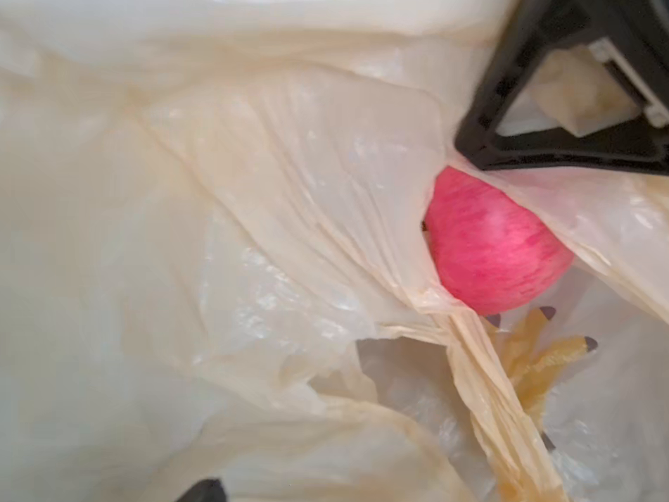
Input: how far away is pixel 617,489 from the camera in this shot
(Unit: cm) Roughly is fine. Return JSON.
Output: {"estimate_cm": 18}
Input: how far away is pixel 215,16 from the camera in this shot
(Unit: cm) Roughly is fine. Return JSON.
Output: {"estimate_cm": 11}
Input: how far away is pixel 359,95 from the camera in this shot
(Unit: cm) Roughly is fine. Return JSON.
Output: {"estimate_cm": 14}
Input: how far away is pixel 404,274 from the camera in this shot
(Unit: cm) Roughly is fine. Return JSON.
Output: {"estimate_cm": 15}
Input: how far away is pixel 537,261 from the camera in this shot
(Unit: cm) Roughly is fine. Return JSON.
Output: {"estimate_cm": 15}
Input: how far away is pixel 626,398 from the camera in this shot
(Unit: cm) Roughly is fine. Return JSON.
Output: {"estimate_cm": 19}
